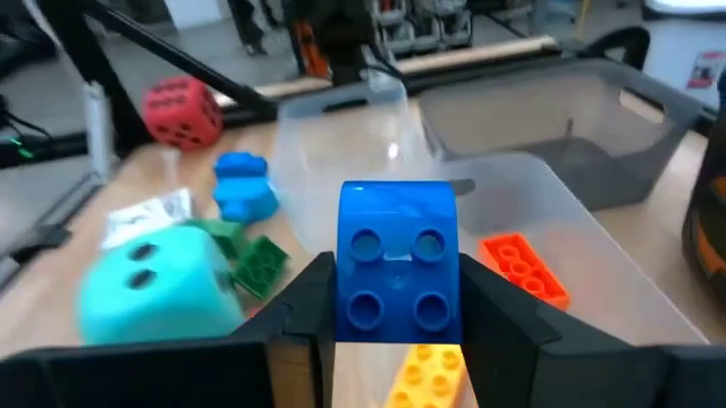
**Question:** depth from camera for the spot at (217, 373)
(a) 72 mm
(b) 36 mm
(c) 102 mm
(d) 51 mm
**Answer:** (b) 36 mm

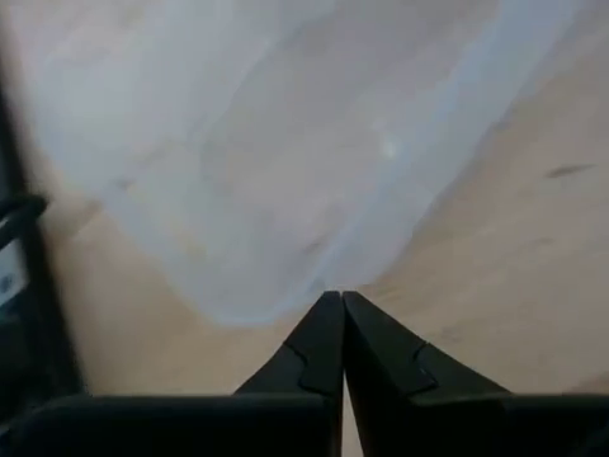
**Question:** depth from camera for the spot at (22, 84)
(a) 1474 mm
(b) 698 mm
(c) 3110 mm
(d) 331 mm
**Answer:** (d) 331 mm

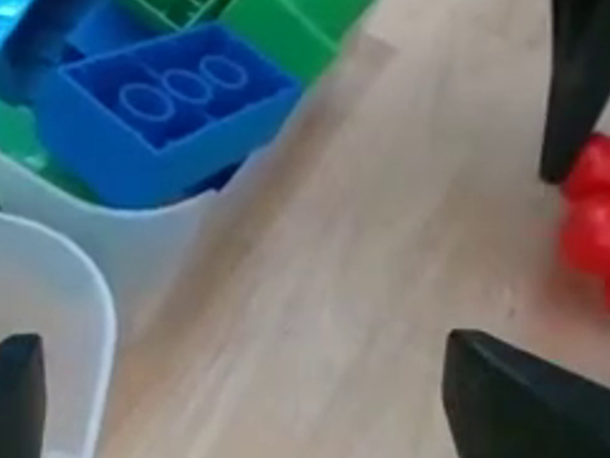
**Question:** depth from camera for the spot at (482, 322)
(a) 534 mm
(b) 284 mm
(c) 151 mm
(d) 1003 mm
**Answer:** (b) 284 mm

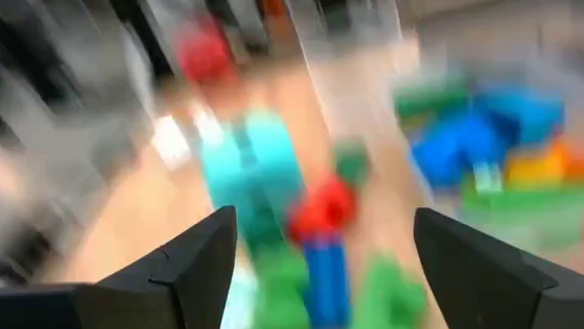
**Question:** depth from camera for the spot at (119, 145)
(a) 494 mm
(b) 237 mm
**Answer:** (a) 494 mm

